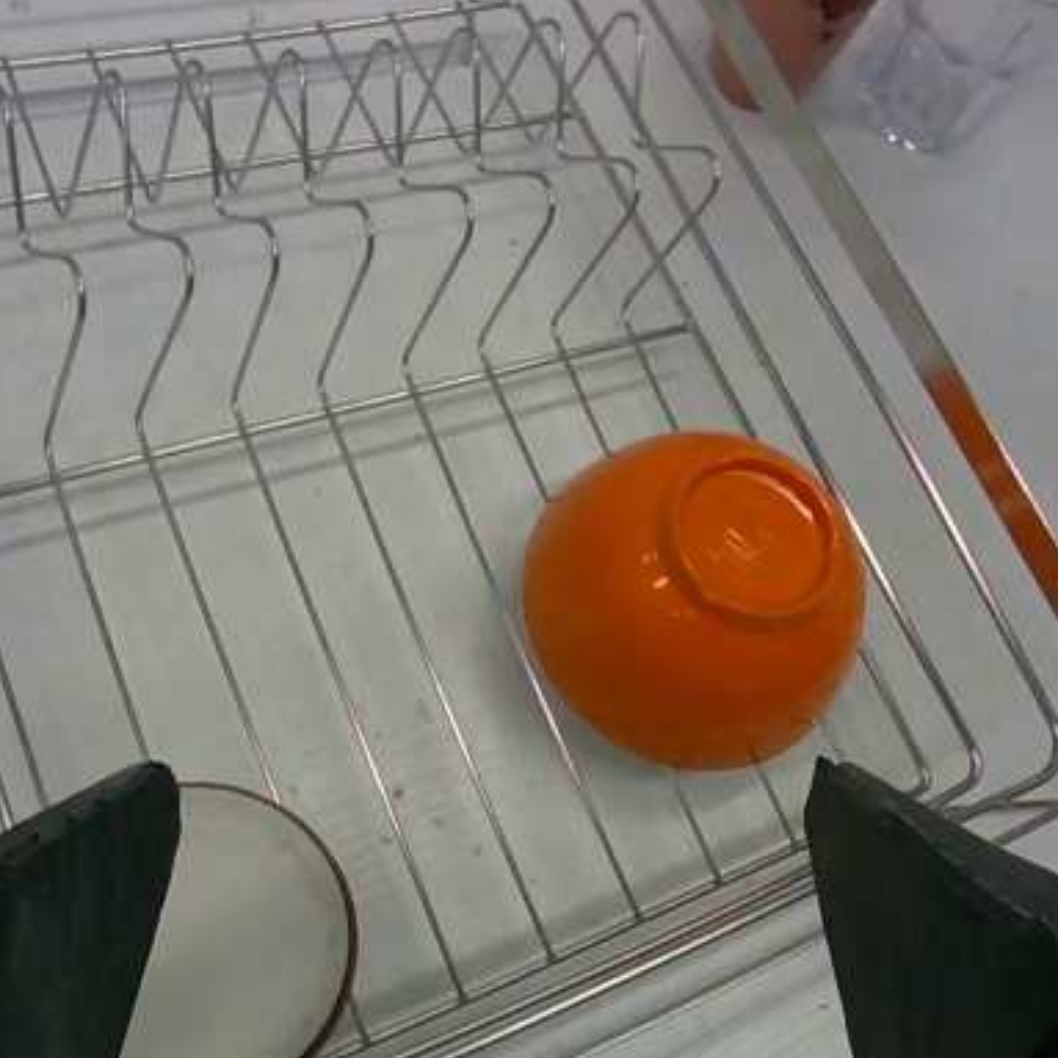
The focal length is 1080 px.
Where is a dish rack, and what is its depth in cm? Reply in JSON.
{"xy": [233, 324], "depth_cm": 39.3}
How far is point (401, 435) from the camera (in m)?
0.394
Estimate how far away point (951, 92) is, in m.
0.532
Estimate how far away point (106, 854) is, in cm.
12.7
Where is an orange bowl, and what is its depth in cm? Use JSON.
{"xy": [694, 567], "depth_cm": 31.3}
